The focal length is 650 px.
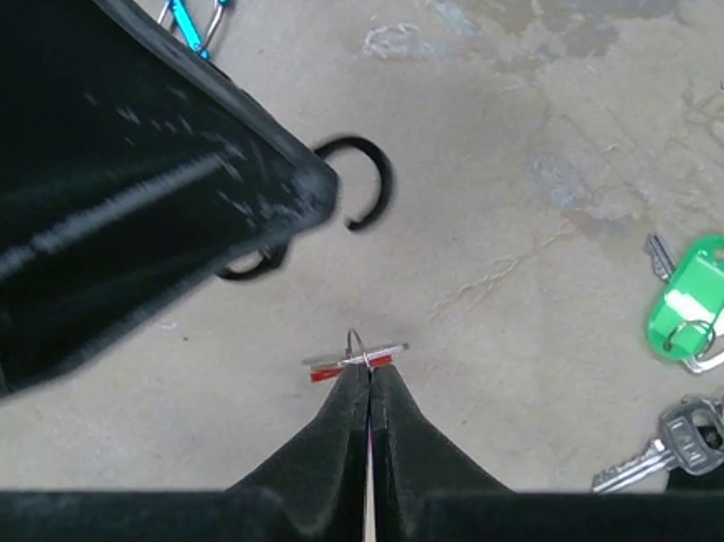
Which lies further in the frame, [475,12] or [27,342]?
[475,12]

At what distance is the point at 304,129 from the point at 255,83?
0.026m

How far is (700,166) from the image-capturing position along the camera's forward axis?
0.776 ft

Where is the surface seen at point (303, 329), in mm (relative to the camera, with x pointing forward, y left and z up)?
(240, 22, -22)

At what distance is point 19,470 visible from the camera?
0.243 m

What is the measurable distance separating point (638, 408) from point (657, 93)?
4.57 inches

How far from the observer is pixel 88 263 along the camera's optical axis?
99 mm

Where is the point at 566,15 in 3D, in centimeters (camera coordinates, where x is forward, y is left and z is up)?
(24.2, -7.5, 9.4)

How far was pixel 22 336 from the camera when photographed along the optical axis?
0.092 m

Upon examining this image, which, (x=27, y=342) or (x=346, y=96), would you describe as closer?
(x=27, y=342)

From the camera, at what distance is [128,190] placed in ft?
0.335

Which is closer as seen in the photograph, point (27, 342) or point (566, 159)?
point (27, 342)

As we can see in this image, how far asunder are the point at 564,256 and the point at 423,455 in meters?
0.164

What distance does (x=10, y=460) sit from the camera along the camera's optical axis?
0.243 m

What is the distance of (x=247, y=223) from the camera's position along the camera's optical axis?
4.92 inches

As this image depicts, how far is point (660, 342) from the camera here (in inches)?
9.00

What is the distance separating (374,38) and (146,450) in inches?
6.90

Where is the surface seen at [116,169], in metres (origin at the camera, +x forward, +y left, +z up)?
(0.101, 0.038, 0.016)

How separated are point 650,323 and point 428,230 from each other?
0.086 meters

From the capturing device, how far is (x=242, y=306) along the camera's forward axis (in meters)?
0.242

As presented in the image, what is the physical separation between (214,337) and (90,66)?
0.161 meters
